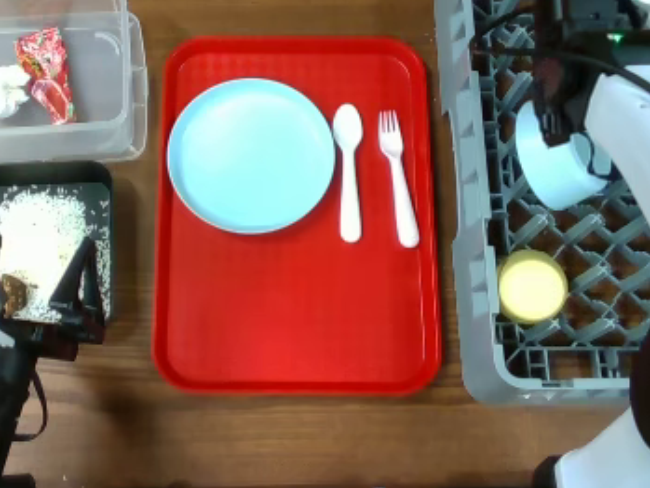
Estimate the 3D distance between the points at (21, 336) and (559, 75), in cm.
45.3
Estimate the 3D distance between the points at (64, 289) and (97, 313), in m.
0.047
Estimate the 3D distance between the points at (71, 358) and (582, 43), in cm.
46.9
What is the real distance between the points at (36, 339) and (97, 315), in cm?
6.6
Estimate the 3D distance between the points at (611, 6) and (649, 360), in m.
0.308
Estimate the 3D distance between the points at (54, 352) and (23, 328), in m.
0.035
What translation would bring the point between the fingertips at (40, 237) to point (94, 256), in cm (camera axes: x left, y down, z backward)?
-5.0, 1.6, 1.6
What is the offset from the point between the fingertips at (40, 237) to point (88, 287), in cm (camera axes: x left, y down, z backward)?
-4.6, 4.2, 2.1
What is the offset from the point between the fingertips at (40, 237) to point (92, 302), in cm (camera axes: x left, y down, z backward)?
-5.0, 5.5, 2.2
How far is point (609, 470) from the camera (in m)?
0.601
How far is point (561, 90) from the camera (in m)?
0.625
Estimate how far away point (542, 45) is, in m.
0.700
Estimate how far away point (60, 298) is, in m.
0.677
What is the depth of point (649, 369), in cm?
49.6
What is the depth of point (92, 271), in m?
0.725
